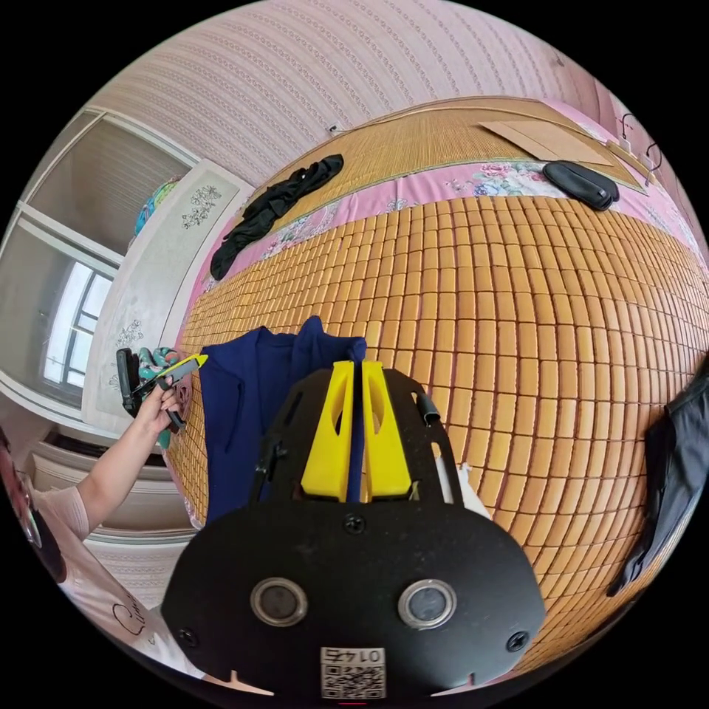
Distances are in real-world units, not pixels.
How far off is the spot at (430,469) from the spot at (442,405)?
Answer:
Around 15.7 centimetres.
How far off is the spot at (397,256) from the spot at (487,380)?
Answer:
Around 21.7 centimetres.
How far off is the spot at (400,292) from the spot at (508,343)?
Answer:
Around 15.1 centimetres.
